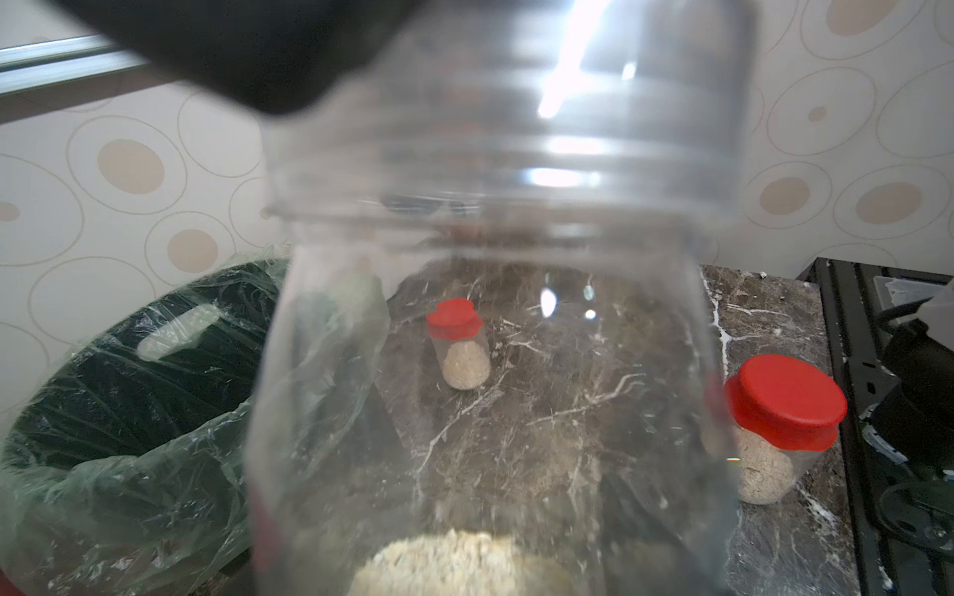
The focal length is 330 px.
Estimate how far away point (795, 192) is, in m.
0.523
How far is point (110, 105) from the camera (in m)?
0.381
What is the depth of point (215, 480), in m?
0.178
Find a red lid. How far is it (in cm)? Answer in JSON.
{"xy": [786, 402], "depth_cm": 25.4}
